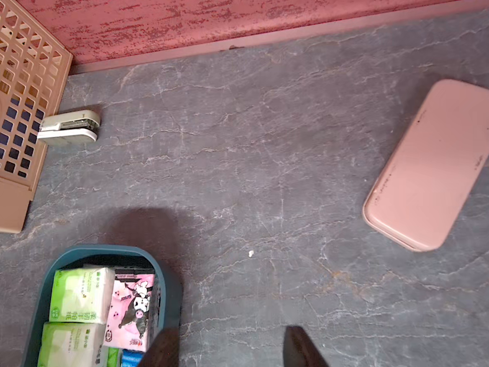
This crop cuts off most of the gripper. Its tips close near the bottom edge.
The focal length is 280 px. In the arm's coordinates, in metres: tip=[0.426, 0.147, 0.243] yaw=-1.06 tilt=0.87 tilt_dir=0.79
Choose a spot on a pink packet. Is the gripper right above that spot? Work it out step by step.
Pink packet: at (129, 308)
Where the gripper would land: (295, 314)
Offset right in the image ≈ -0.160 m
Offset up in the image ≈ 0.004 m
Image right, in the arm's axes = (cos(yaw), sin(yaw)) = (cos(-1.06), sin(-1.06)) = (0.489, -0.872)
Image up, in the arm's axes = (-sin(yaw), cos(yaw)) = (0.872, 0.489)
Move = offset right × image right + offset up × image up = -0.160 × (0.489, -0.872) + 0.004 × (0.872, 0.489) = (-0.075, 0.141) m
Goal = tip + move = (0.426, 0.147) + (-0.075, 0.141) = (0.351, 0.288) m
Distance to move = √((-0.075)² + 0.141²) = 0.160 m
Lined up (within 0.02 m)? 0.160 ≥ 0.02, so no
